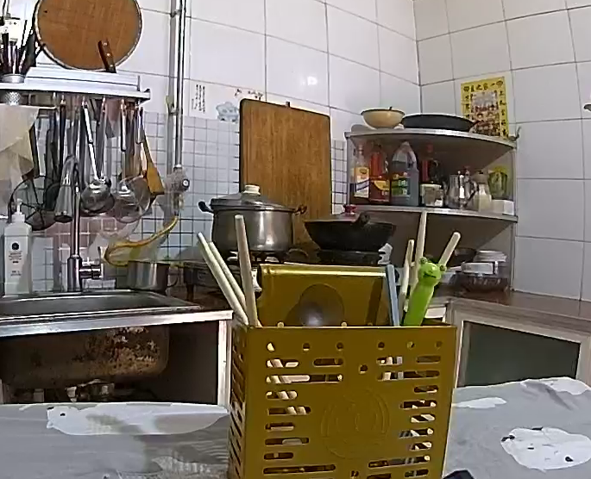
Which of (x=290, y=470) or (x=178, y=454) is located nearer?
(x=290, y=470)

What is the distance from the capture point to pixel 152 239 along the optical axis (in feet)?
5.56

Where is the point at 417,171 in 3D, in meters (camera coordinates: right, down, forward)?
(0.525, -0.300, 2.254)

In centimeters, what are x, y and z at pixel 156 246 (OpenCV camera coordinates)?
(-45.3, 1.9, 171.4)

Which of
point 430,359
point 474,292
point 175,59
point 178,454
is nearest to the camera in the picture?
point 430,359

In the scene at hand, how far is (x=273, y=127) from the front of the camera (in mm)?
2036

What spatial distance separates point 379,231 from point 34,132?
114.2cm

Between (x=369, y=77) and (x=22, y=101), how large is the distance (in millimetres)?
1567

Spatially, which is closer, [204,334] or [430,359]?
[430,359]

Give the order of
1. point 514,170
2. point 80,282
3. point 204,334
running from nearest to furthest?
point 204,334 < point 80,282 < point 514,170

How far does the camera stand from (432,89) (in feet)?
8.46

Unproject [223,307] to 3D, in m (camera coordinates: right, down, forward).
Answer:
(-0.173, 0.165, 1.275)

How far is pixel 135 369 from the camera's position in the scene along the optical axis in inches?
47.16

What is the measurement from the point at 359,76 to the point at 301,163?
585mm

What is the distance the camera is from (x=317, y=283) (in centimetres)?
41.5

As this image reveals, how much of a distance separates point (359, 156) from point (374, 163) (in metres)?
0.07

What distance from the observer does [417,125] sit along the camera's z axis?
2.23 metres

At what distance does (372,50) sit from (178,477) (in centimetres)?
238.7

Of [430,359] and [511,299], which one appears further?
[511,299]

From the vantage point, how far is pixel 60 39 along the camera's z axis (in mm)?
1524

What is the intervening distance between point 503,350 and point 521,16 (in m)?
1.52

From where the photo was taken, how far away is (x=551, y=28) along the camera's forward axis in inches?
80.31

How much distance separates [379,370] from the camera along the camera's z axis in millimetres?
346
